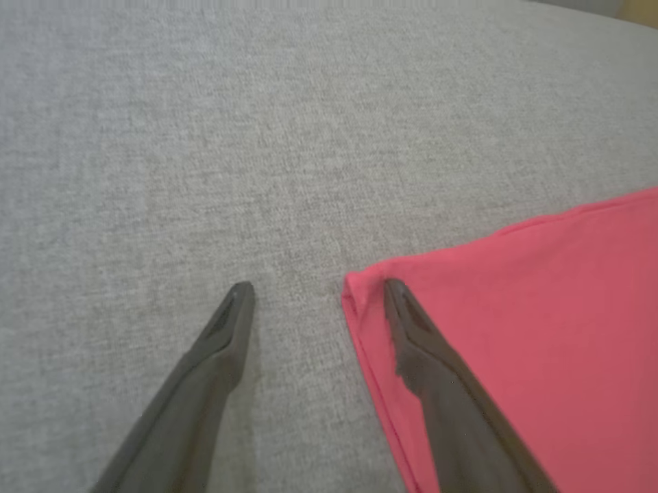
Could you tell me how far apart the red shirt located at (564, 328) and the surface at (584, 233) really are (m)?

0.047 meters

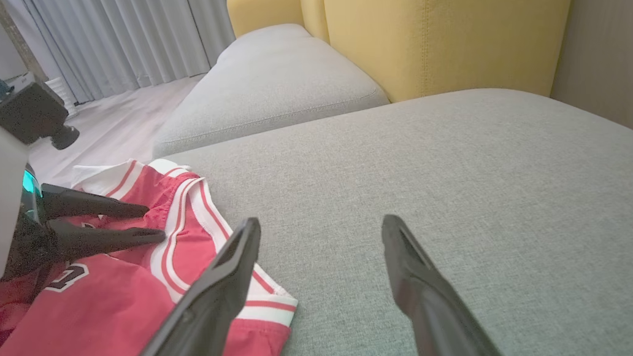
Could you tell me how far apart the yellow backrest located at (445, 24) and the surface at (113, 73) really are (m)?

3.879 meters

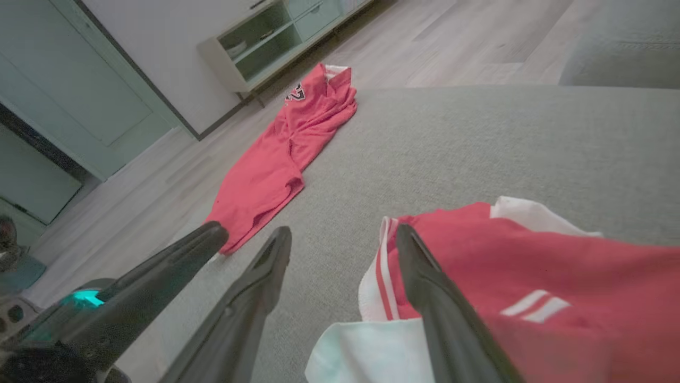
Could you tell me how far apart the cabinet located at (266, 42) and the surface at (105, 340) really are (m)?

2.200 meters

